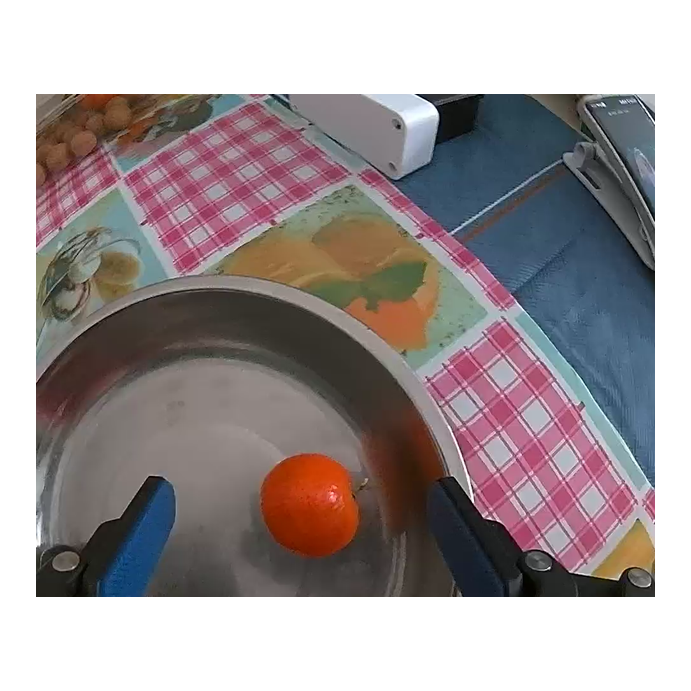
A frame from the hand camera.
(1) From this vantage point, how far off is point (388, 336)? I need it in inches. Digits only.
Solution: 7.3
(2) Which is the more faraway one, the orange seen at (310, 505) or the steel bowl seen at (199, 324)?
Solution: steel bowl
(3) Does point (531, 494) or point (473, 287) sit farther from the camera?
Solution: point (473, 287)
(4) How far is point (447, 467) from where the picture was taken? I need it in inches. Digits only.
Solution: 5.2
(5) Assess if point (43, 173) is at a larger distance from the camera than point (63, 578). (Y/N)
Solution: Y
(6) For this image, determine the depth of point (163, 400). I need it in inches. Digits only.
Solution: 7.0
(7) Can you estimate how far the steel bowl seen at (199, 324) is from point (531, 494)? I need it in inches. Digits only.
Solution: 6.9
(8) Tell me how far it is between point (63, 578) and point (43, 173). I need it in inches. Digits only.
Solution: 14.6
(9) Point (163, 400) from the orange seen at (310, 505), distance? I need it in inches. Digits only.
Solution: 3.9
